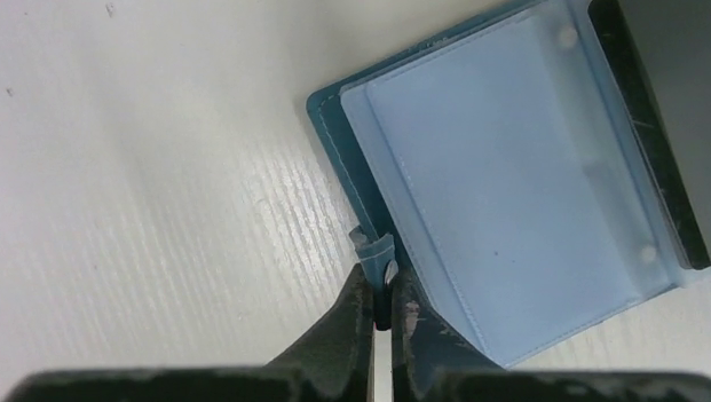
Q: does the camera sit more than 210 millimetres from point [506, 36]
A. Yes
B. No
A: B
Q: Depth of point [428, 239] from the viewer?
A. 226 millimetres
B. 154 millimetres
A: B
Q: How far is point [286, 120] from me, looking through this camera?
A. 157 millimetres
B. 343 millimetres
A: A
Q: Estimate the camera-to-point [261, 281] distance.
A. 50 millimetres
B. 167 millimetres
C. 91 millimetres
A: B
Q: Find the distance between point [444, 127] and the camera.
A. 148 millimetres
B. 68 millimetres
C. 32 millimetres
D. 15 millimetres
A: A
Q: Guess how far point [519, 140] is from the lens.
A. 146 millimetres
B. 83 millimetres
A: A
